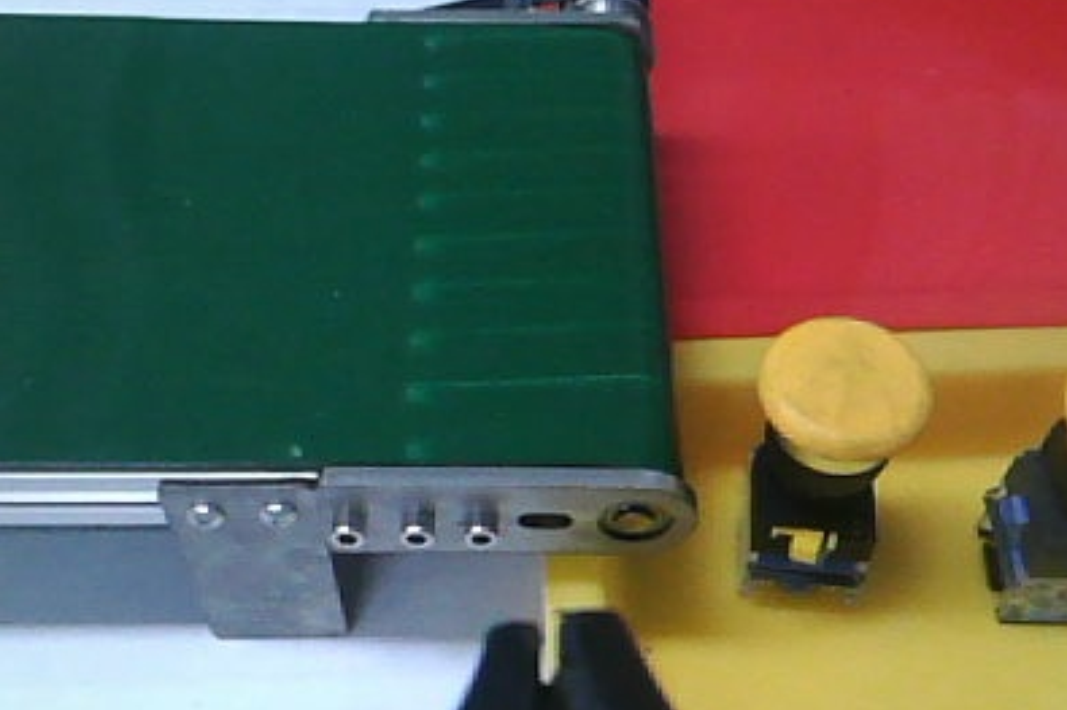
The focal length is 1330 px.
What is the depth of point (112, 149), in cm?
33.7
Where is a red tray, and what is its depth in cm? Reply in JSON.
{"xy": [1000, 66], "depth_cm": 47.0}
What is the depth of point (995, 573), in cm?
34.0
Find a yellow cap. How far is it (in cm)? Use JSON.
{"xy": [844, 392], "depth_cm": 28.6}
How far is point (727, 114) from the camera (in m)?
0.45
